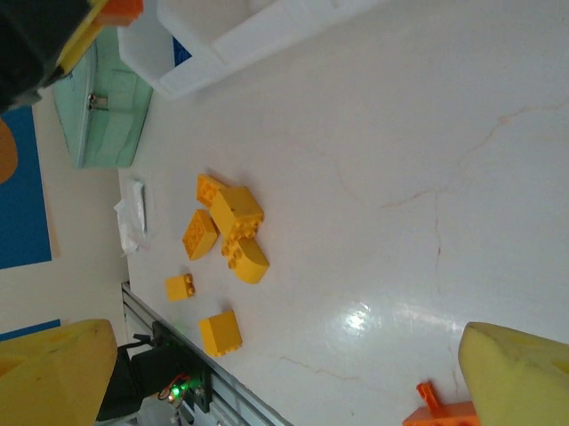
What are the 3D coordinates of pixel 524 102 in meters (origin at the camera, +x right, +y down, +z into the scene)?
(0.111, -0.051, 0.159)

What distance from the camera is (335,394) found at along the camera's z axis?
28.0cm

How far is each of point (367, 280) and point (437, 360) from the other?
0.210 ft

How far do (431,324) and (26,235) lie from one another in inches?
28.52

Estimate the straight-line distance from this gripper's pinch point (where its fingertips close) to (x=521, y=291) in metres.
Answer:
0.137

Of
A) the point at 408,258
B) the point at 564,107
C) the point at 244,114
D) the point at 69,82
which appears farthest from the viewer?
the point at 69,82

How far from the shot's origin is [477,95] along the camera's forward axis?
174mm

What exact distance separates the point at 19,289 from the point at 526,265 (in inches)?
31.26

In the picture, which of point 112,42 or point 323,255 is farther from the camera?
point 112,42

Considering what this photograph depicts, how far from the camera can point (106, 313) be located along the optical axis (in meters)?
0.766

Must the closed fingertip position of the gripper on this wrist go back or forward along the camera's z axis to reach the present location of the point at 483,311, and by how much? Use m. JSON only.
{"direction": "forward", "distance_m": 0.089}

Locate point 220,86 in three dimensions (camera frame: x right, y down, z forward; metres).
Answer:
(-0.064, -0.132, 0.362)

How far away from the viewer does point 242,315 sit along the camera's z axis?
0.381 m

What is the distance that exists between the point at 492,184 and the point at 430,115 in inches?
1.97

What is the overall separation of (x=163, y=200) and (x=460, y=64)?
44.6cm

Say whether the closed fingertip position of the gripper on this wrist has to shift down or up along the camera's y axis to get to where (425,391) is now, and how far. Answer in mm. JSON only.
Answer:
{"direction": "down", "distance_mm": 74}

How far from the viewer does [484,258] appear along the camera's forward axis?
180 mm

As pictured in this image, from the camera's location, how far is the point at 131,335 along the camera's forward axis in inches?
30.60

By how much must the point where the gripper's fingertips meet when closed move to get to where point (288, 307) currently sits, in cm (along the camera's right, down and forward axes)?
(0.4, 5.2, 22.1)

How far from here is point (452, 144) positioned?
0.609 feet

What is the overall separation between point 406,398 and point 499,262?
114mm

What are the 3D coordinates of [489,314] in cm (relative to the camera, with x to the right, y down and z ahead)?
(10.8, 5.3, 18.1)

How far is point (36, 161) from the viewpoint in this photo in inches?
25.61

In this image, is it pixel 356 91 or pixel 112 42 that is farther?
pixel 112 42

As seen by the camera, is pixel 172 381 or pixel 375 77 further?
pixel 172 381

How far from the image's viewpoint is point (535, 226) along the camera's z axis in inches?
6.33

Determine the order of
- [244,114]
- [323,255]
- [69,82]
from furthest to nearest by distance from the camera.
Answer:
1. [69,82]
2. [244,114]
3. [323,255]
